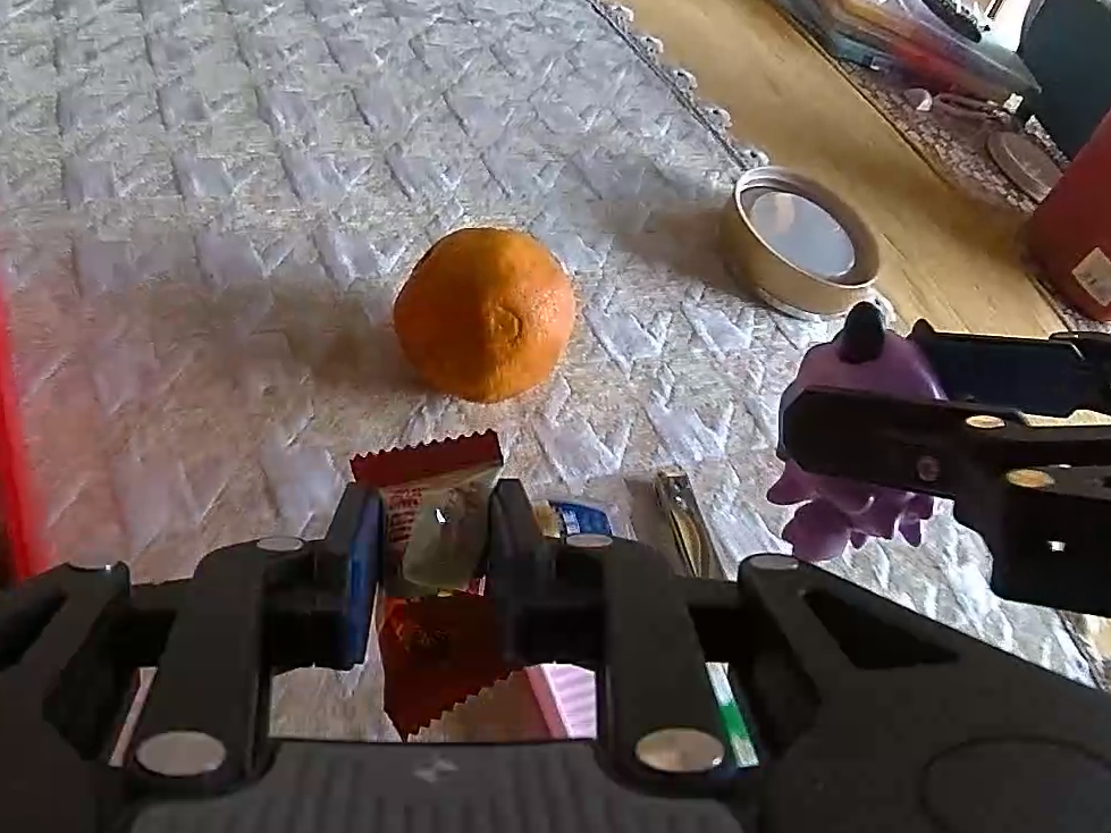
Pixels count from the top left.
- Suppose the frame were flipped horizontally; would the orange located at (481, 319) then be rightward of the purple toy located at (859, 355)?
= yes
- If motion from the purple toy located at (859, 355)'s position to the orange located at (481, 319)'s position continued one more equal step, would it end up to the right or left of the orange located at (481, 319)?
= left
